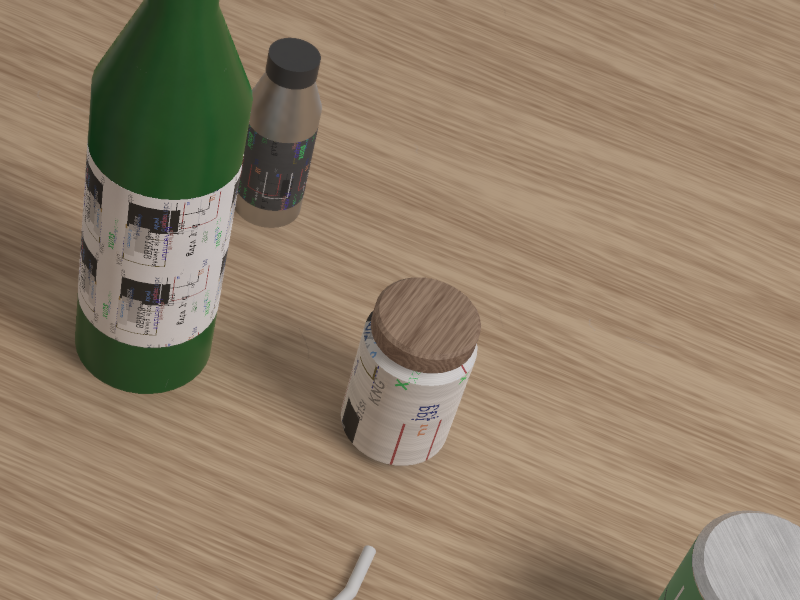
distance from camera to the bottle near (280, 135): 87.1 centimetres.
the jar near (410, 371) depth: 76.6 centimetres.
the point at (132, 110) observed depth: 68.4 centimetres.
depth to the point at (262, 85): 86.4 centimetres.
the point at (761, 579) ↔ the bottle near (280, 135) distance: 37.2 centimetres.
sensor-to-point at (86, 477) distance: 78.0 centimetres.
